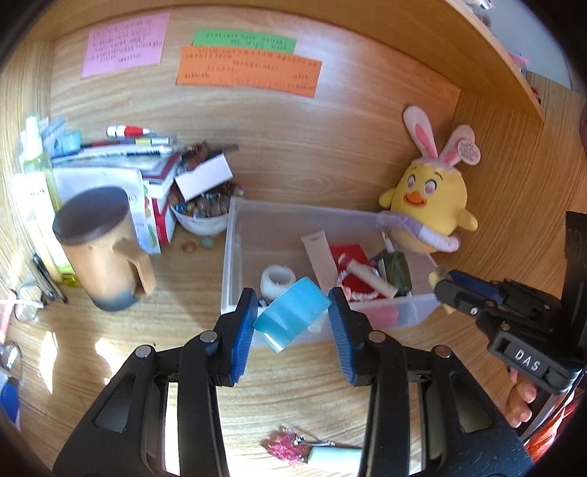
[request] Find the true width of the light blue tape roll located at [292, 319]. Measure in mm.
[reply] That'd be about 20 mm.
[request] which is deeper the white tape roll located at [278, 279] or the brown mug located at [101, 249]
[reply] My answer is the white tape roll.
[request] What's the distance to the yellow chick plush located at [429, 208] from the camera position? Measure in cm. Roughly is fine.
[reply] Approximately 33 cm.
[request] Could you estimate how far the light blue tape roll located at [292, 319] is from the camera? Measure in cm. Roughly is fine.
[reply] About 9 cm.
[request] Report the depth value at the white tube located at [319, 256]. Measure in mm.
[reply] Around 290 mm.
